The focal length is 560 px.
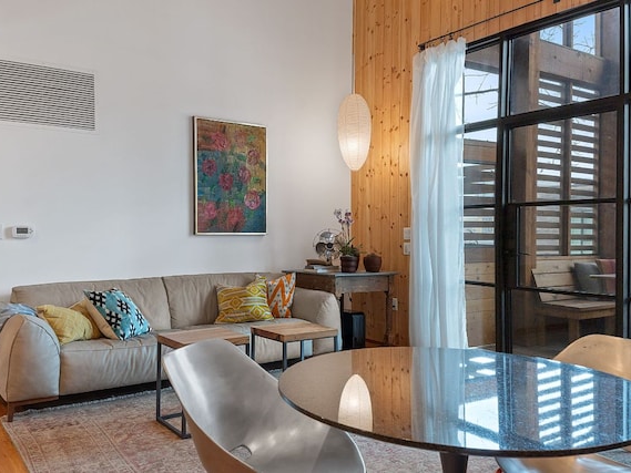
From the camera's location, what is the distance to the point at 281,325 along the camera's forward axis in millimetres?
3787

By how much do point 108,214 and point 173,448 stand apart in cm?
224

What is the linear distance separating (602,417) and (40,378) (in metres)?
3.02

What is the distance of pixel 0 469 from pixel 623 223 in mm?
3773

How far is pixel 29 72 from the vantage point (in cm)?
414

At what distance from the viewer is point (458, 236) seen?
15.0ft

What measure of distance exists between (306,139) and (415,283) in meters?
1.87

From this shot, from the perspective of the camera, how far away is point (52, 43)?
13.9 feet

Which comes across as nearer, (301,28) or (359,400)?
(359,400)

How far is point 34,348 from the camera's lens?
3.25 metres

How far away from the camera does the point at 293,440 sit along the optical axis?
181 centimetres

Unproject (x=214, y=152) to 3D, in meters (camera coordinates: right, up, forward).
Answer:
(-0.90, 0.75, 4.97)

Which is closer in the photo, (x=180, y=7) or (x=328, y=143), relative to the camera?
(x=180, y=7)

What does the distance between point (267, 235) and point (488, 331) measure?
216cm

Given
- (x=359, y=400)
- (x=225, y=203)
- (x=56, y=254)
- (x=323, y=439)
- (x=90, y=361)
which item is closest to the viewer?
(x=359, y=400)

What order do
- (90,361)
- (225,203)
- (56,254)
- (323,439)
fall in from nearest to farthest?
(323,439) < (90,361) < (56,254) < (225,203)

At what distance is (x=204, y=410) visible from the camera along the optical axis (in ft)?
5.77

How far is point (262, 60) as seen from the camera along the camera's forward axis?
17.5 feet

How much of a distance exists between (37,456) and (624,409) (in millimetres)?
2578

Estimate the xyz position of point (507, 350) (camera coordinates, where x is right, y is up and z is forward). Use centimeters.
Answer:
(150, -89, 443)

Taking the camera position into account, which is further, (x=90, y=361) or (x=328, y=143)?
(x=328, y=143)

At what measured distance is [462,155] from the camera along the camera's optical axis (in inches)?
183

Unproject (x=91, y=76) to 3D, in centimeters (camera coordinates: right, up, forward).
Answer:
(-176, 126, 439)
